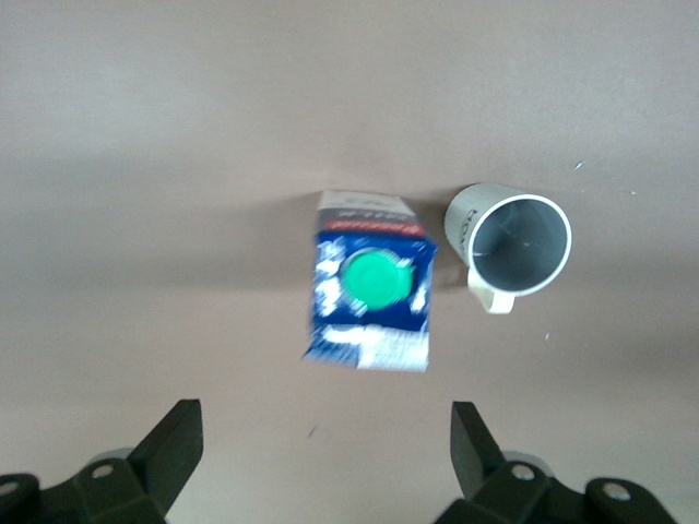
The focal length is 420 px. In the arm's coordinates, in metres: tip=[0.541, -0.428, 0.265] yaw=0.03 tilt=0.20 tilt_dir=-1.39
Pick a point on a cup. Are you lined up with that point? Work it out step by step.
Cup: at (510, 235)
Going straight down, the gripper lands at: (329, 344)
Error right in the picture ≈ 0.172 m
Error up in the picture ≈ 0.017 m
Picture right, in the arm's axes = (cos(yaw), sin(yaw)) = (cos(0.03), sin(0.03)) = (1.000, 0.030)
Picture up, in the arm's axes = (-sin(yaw), cos(yaw)) = (-0.030, 1.000)
Move = error right × picture right + error up × picture up = 0.172 × (1.000, 0.030) + 0.017 × (-0.030, 1.000) = (0.171, 0.022) m
Target = tip + move = (0.541, -0.428) + (0.171, 0.022) = (0.712, -0.406) m
Length of the move = √(0.171² + 0.022²) = 0.172 m
Lined up (within 0.02 m)? 0.172 ≥ 0.02, so no
